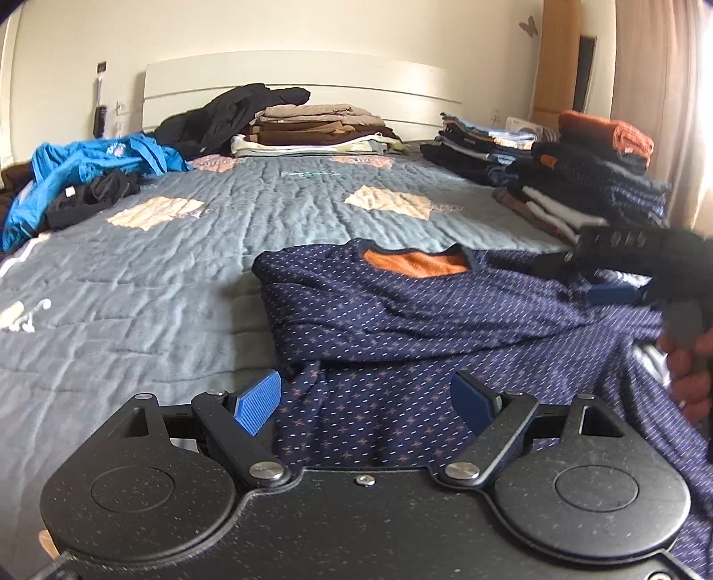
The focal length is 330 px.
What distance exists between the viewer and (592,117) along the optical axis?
0.552 m

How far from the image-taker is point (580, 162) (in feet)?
1.872

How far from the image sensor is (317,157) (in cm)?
112.4

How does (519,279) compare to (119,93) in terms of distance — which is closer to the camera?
(519,279)

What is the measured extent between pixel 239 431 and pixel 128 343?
271 mm

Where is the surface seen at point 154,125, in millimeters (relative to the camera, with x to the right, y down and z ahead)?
(-1030, -828, 1240)

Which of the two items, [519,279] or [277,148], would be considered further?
[277,148]

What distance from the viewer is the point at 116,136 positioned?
124.8cm

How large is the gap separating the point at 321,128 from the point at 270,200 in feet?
2.124

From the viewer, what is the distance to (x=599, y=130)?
20.76 inches

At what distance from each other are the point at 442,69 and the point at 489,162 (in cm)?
91.9

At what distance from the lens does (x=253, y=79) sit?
1288 millimetres

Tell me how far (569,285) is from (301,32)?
5.400 ft

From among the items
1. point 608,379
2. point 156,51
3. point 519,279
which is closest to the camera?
point 608,379

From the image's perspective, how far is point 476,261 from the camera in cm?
45.2

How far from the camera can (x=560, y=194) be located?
65.1cm

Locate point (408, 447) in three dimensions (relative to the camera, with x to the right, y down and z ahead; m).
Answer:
(0.029, 0.102, 0.204)

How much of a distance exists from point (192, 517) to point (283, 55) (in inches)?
68.42

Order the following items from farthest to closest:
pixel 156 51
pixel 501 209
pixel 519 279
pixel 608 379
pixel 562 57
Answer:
pixel 562 57, pixel 156 51, pixel 501 209, pixel 519 279, pixel 608 379

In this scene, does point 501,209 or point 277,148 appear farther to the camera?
point 277,148

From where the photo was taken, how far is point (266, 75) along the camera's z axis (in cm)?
129.5

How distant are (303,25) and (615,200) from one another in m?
1.576

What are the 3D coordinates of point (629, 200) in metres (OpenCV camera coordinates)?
(0.527, -0.185, 0.485)
